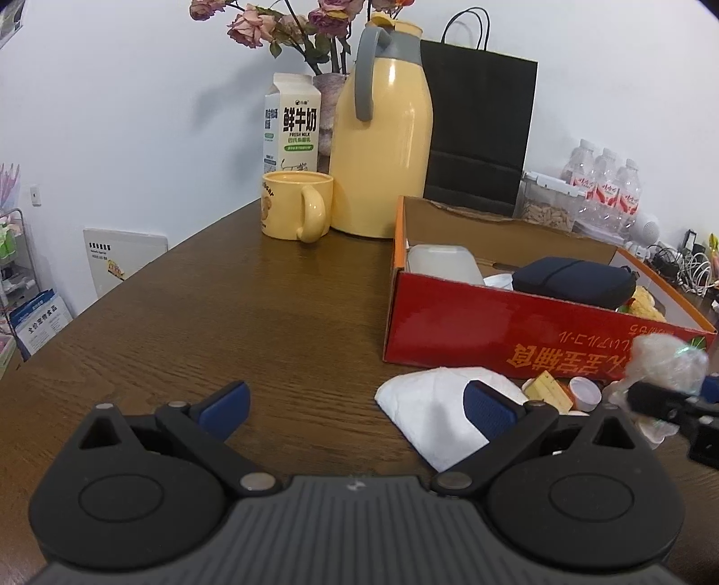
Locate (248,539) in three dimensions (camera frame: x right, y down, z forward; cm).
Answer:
(-1.8, 3.9, 4.2)

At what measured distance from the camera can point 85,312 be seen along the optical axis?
0.775ft

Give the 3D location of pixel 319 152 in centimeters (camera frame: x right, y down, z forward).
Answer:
(-6.3, -24.7, 52.1)

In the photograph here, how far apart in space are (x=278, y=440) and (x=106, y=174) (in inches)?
40.14

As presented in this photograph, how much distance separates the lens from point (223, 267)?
1.100 ft

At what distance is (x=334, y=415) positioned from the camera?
0.185 metres

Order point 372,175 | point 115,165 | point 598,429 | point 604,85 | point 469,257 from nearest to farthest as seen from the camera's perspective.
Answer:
point 598,429 < point 469,257 < point 372,175 < point 604,85 < point 115,165

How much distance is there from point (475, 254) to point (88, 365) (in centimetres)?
42.6

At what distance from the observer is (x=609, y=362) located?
202mm

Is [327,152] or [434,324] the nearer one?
[434,324]

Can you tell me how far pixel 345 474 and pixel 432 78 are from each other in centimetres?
56.5

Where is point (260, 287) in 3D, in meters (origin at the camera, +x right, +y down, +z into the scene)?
(-0.090, -0.012, 0.306)

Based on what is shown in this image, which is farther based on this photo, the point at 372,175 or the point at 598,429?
the point at 372,175

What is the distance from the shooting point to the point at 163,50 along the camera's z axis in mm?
558

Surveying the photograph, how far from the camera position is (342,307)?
0.950 feet

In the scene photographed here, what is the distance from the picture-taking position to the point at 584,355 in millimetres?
201

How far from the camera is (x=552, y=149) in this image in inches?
21.61

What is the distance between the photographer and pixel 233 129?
64.7 cm

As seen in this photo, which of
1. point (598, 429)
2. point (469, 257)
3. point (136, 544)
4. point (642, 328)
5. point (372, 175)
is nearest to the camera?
point (136, 544)

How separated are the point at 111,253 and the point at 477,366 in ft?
3.615

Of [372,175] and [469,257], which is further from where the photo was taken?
[372,175]

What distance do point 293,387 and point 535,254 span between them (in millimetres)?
353

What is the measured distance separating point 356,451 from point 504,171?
1.664 ft
